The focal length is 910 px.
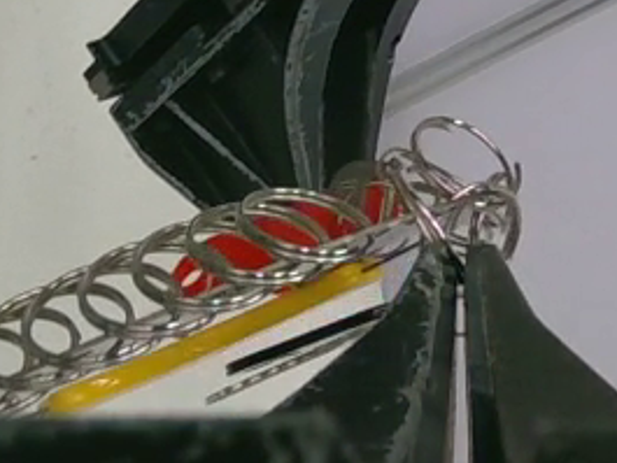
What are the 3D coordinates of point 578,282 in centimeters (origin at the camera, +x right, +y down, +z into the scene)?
(25.8, 5.0, 84.6)

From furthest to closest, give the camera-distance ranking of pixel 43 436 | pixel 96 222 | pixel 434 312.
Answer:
1. pixel 96 222
2. pixel 434 312
3. pixel 43 436

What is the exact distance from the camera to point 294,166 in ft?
0.93

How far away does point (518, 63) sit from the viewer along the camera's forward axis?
39.45 inches

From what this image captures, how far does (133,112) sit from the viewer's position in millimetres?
289

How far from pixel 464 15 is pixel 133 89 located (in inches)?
30.74

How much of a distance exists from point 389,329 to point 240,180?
0.644ft

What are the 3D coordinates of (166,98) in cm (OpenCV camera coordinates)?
(-4.2, -4.0, 28.0)

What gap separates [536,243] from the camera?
892mm

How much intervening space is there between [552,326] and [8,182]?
1.647 ft

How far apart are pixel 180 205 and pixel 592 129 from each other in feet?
1.45

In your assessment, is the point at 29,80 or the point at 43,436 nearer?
the point at 43,436

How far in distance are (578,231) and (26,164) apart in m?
0.52

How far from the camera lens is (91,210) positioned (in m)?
0.63

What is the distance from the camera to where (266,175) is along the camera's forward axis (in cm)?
28.8

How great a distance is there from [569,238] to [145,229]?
1.382ft

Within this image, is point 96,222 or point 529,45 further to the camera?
point 529,45

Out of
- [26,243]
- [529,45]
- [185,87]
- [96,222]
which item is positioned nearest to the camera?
[185,87]

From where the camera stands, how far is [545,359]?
0.09 metres

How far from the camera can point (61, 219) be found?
603mm

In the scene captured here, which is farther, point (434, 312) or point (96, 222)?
point (96, 222)

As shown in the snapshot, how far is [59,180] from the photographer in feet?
2.02

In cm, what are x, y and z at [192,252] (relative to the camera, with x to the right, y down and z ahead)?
(-1.8, 0.3, 14.9)
